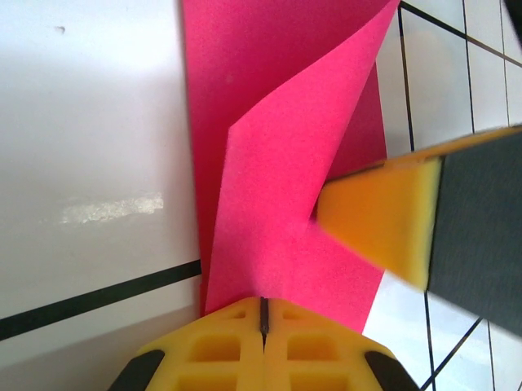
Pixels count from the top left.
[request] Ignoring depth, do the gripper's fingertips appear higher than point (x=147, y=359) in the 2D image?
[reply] Yes.
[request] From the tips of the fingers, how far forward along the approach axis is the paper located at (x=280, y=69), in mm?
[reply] Around 42 millimetres forward.
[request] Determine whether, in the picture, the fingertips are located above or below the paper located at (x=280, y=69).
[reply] The fingertips appear below the paper located at (x=280, y=69) in the picture.
